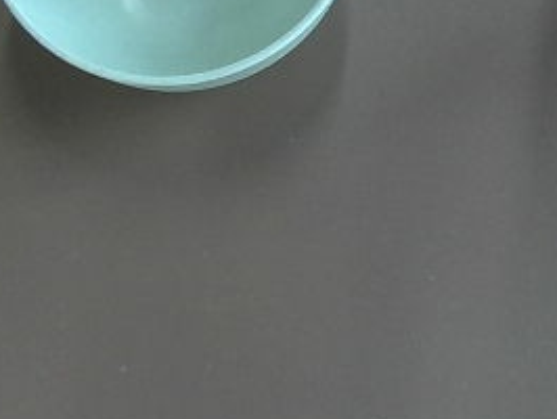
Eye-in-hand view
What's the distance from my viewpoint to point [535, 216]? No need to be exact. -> 365 millimetres
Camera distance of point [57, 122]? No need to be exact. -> 394 millimetres
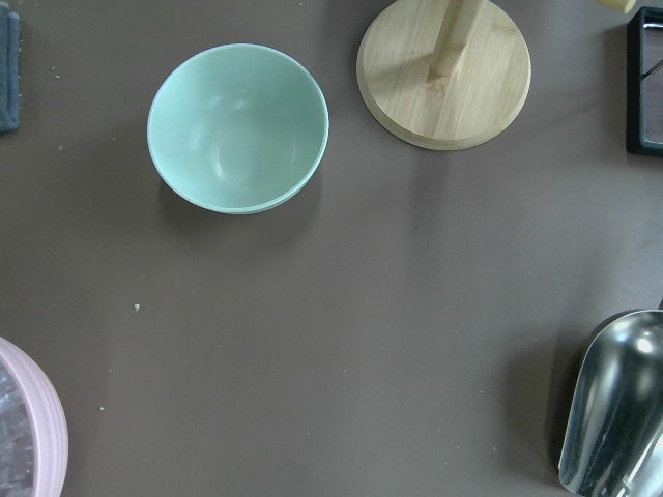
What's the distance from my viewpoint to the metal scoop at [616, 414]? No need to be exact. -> 346 millimetres
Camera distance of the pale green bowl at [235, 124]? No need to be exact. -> 403 millimetres
